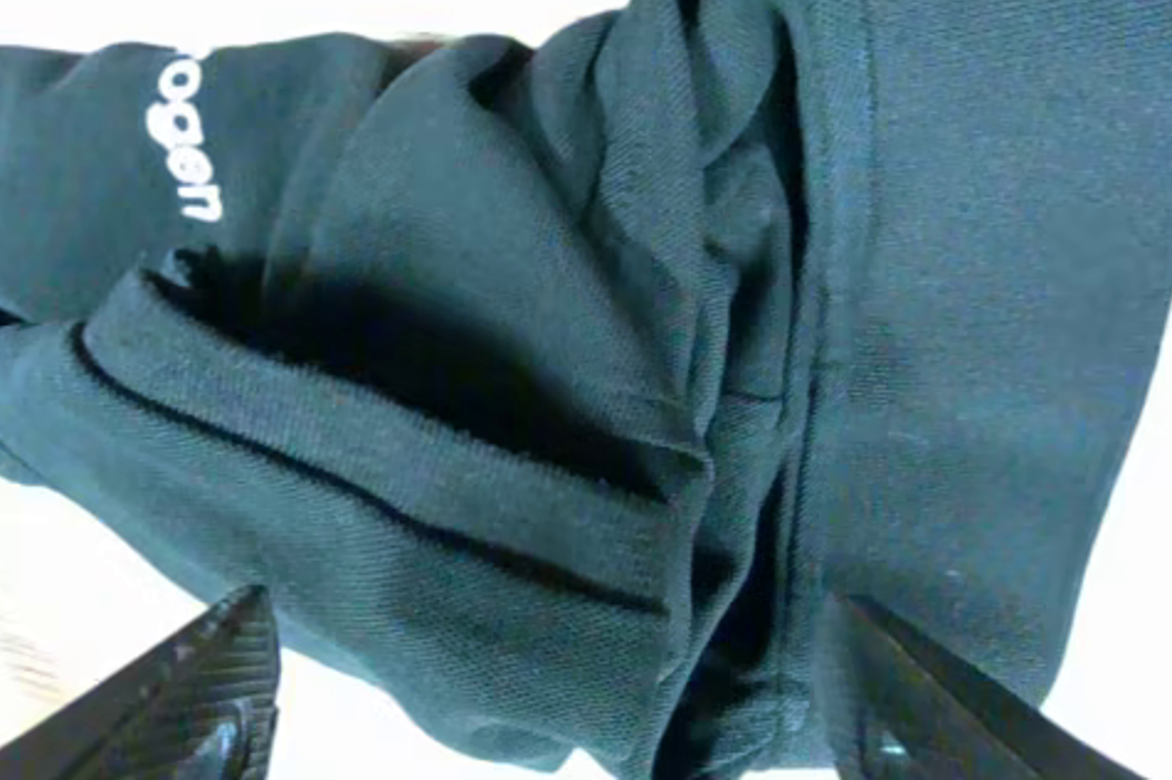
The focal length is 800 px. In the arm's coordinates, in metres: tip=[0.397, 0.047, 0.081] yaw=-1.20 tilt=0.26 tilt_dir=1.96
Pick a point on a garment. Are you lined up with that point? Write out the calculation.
Garment: at (576, 346)
Spot straight below the gripper: (605, 512)
Gap right in the picture ≈ -0.008 m
Gap up in the picture ≈ 0.017 m
Picture right, in the arm's axes = (cos(yaw), sin(yaw)) = (cos(-1.20), sin(-1.20)) = (0.362, -0.932)
Picture up, in the arm's axes = (-sin(yaw), cos(yaw)) = (0.932, 0.362)
Move = gap right · picture right + gap up · picture up = -0.008 · (0.362, -0.932) + 0.017 · (0.932, 0.362) = (0.013, 0.014) m
New position = tip + move = (0.397, 0.047) + (0.013, 0.014) = (0.410, 0.061) m
Distance to move = √(0.013² + 0.014²) = 0.019 m
Lined up (within 0.02 m)? 0.019 < 0.02, so yes
